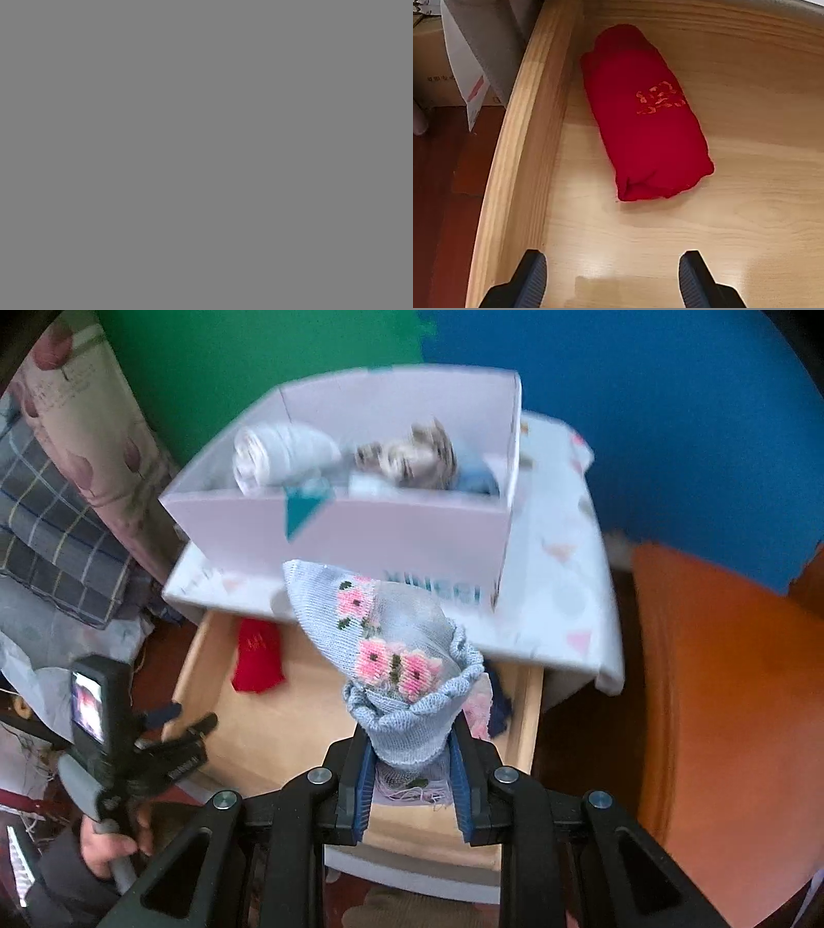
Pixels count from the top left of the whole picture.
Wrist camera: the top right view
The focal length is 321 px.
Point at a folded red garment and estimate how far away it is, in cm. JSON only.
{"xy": [648, 119], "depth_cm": 19.5}
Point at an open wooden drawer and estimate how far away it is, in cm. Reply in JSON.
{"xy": [513, 145], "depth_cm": 16.6}
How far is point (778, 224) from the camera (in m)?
0.215
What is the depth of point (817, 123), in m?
0.246
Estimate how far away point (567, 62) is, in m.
0.240
